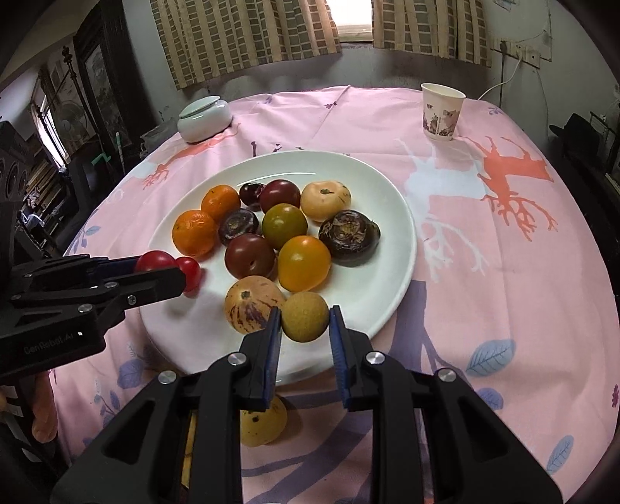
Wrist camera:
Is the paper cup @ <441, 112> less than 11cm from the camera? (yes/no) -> no
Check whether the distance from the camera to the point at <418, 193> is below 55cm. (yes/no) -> yes
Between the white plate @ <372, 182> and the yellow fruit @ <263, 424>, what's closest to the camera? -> the yellow fruit
